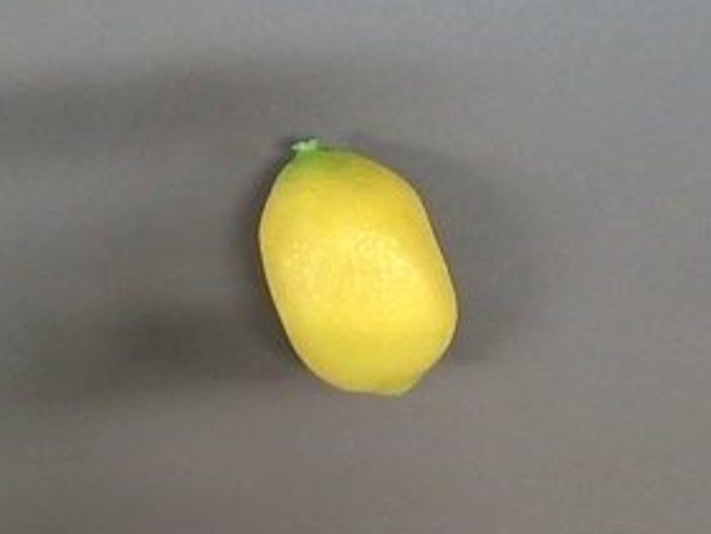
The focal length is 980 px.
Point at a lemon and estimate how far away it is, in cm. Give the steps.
Position in the image: (355, 267)
Edges: (306, 139), (401, 393)
Apparent size = √((401 - 306)² + (393 - 139)²) = 271 px
Physical size ≈ 9.6 cm
Distance from the camera = focal length · physical size / apparent size = 980 · 9.6 / 271 = 34.7 cm
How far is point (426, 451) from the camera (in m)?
0.387
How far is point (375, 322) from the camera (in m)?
0.319
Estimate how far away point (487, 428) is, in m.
0.385
